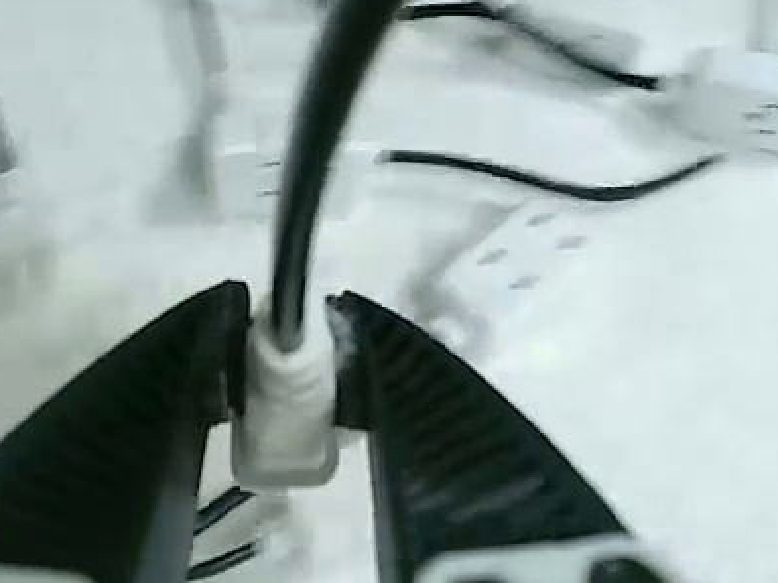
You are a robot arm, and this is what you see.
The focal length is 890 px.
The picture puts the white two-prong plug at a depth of 12 cm.
